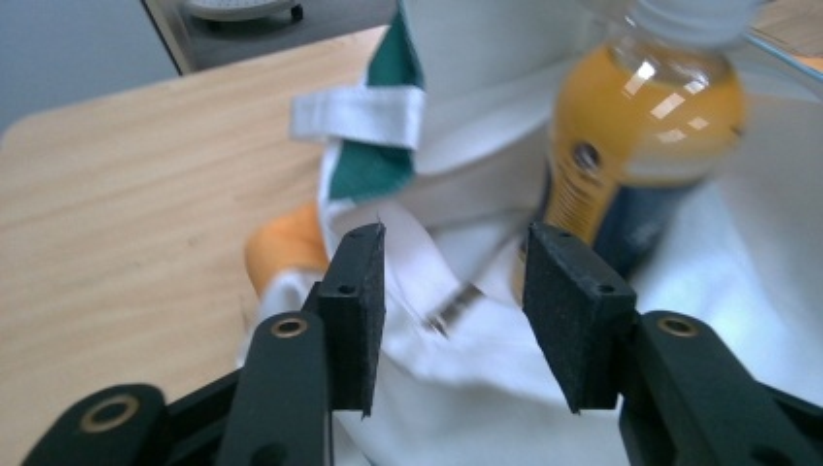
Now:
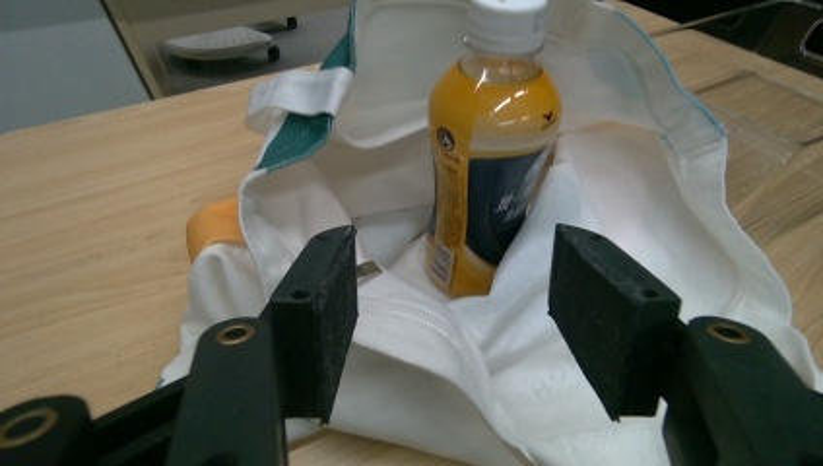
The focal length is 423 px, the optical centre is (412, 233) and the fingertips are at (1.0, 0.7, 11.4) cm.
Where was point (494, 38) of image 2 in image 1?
[675, 17]
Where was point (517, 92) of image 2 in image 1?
[693, 96]
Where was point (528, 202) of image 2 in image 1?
[661, 232]
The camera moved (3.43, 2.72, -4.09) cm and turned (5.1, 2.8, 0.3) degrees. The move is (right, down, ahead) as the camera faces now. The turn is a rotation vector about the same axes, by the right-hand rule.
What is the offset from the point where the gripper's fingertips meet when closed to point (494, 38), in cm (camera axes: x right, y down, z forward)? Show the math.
In image 1: (675, 17)
Lens distortion: small
With the camera's turn undone = (675, 17) rotated by (-5.1, -2.8, -0.3) degrees = (637, 66)
Shift in x = 637 − 494 = 143 px
Pixels from centre = 637 − 412 = 225 px
Depth = (focal length × move right − pixels from centre × move ahead) ÷ shift = (423 × 3.43 − 225 × (-4.09)) ÷ 143 = (1450.89 − (-920.25)) ÷ 143 = 2371.14 ÷ 143 = 16.6 cm
Right of the camera = (x − centre x) × depth ÷ focal length = (494 − 412) × 16.6 ÷ 423 = 3.2 cm
Down from the camera = (y − centre y) × depth ÷ focal length = (38 − 233) × 16.6 ÷ 423 = -7.7 cm
From the fingertips = (right, down, depth) − fingertips = (3.2, -7.7, 16.6) − (1.0, 0.7, 11.4) = (2.2, -8.4, 5.2) cm
Between the fingers? no
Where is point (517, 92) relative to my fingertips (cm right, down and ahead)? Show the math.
In image 1: (693, 96)
Lens distortion: small
With the camera's turn undone = (693, 96) rotated by (-5.1, -2.8, -0.3) degrees = (657, 139)
Shift in x = 657 − 517 = 140 px
Pixels from centre = 657 − 412 = 245 px
Depth = (focal length × move right − pixels from centre × move ahead) ÷ shift = (423 × 3.43 − 245 × (-4.09)) ÷ 140 = (1450.89 − (-1002.05)) ÷ 140 = 2452.94 ÷ 140 = 17.5 cm
Right of the camera = (x − centre x) × depth ÷ focal length = (517 − 412) × 17.5 ÷ 423 = 4.3 cm
Down from the camera = (y − centre y) × depth ÷ focal length = (92 − 233) × 17.5 ÷ 423 = -5.8 cm
From the fingertips = (right, down, depth) − fingertips = (4.3, -5.8, 17.5) − (1.0, 0.7, 11.4) = (3.3, -6.5, 6.1) cm
Between the fingers? no
